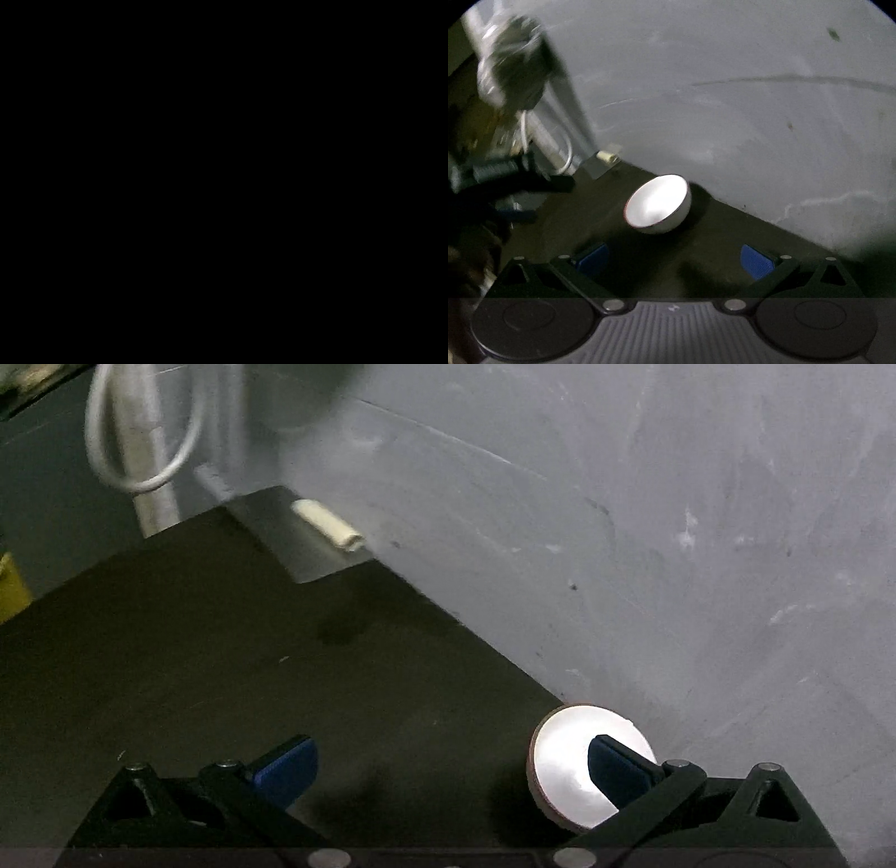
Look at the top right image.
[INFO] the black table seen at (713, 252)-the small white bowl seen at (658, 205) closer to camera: The black table.
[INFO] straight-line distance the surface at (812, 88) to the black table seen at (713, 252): 167mm.
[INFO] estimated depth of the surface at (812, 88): 81mm.
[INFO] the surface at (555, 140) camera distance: 745mm.
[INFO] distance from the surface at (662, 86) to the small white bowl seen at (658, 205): 141mm.
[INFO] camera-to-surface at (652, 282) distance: 204mm.
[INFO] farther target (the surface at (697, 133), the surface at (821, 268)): The surface at (697, 133).
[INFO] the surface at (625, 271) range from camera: 231mm.
